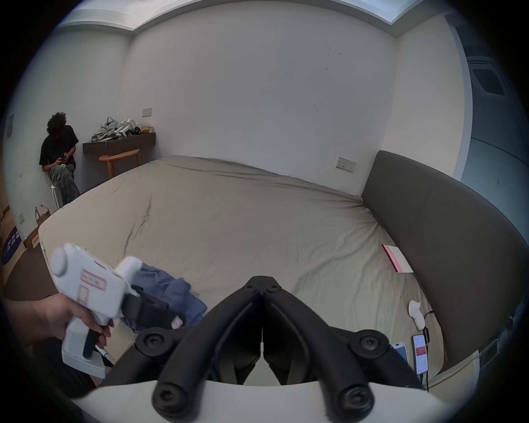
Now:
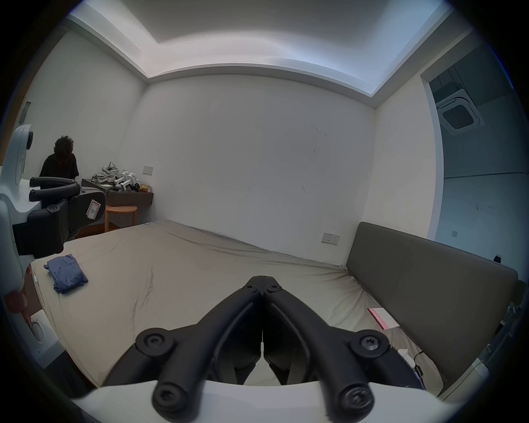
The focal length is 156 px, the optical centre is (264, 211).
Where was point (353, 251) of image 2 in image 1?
[370, 182]
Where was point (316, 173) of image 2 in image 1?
[330, 93]
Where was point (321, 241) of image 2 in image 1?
[335, 166]
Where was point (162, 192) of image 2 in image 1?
[164, 129]
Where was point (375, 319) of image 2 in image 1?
[389, 258]
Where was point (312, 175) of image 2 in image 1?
[325, 94]
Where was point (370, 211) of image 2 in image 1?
[390, 140]
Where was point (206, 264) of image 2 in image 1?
[208, 188]
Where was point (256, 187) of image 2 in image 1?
[262, 107]
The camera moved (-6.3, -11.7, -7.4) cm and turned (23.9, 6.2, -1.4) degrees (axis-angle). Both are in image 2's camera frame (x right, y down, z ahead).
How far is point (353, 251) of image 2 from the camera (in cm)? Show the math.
Match in image 1: (370, 182)
Lens distortion: too large to triangulate
Estimated depth ≈ 133.1 cm
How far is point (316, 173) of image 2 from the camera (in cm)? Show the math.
Match in image 1: (330, 93)
Lens distortion: too large to triangulate
Estimated depth ≈ 141.6 cm
